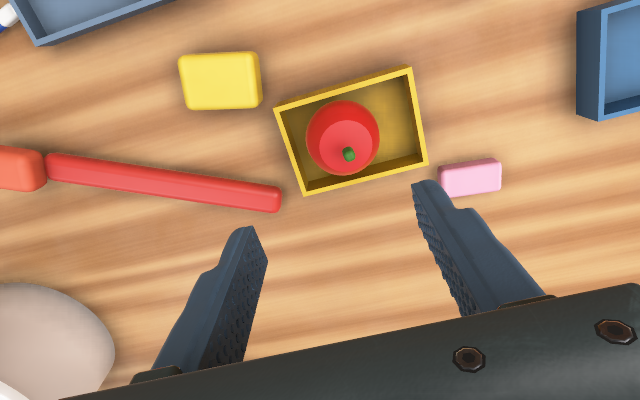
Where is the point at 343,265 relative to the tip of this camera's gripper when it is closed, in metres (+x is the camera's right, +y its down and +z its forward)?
(0.018, 0.059, 0.224)

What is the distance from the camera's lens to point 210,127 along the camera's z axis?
0.318 metres

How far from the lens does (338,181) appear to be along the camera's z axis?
310 millimetres

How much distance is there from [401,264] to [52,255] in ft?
1.235

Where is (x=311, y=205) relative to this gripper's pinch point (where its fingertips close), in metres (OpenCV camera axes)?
(-0.015, -0.005, 0.195)

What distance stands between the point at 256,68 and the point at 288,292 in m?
0.237

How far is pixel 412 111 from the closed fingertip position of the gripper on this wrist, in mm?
171

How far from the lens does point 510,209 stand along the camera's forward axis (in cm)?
34.1

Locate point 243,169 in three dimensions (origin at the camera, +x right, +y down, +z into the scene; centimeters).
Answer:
(-7.2, -2.9, 33.4)

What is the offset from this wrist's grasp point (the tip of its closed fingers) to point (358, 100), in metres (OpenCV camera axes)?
(0.026, -0.094, 0.146)

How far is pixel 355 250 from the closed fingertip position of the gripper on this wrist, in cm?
22.1

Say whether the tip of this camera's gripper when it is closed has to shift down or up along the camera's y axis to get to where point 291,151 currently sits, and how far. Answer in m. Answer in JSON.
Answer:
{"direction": "up", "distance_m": 0.051}

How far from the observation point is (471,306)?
83 mm

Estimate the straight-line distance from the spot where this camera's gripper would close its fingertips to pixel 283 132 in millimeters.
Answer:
155

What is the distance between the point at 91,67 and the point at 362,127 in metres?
0.235

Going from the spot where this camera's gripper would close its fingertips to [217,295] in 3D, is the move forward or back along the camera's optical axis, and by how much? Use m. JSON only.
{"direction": "back", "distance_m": 0.040}

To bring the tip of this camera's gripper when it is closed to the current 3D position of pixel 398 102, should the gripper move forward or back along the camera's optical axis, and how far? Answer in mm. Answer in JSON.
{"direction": "forward", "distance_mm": 146}

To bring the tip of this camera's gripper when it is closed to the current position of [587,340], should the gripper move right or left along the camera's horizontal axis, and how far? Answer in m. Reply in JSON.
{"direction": "right", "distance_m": 0.032}

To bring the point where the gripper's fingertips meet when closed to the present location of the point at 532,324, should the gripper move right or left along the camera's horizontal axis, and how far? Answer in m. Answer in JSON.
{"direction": "right", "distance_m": 0.027}

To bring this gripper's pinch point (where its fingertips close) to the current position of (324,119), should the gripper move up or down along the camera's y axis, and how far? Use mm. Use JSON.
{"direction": "up", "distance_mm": 70}
